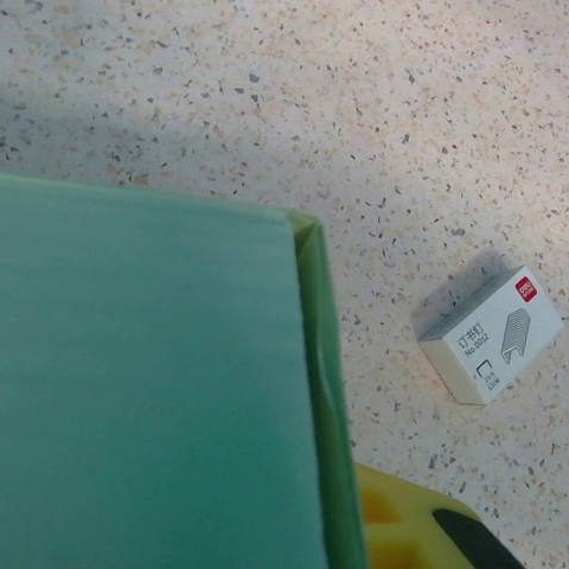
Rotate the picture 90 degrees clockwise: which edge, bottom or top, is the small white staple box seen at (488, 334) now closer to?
bottom
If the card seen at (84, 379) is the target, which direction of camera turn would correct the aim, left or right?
left
